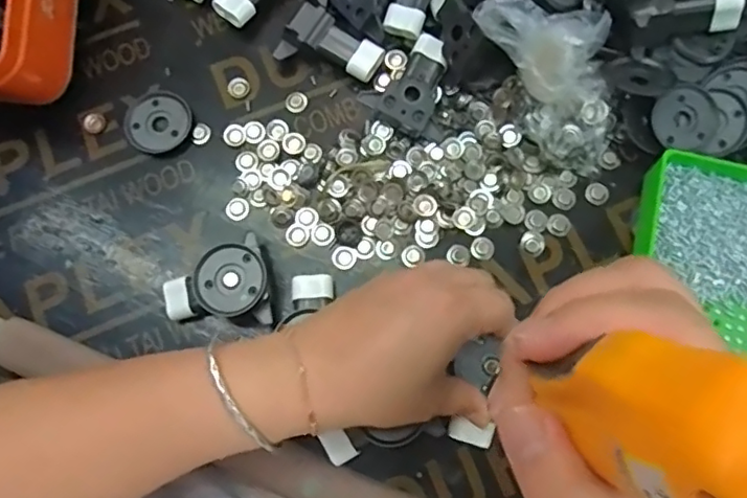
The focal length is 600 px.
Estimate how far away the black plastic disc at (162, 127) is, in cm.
40.1
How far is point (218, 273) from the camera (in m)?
0.352
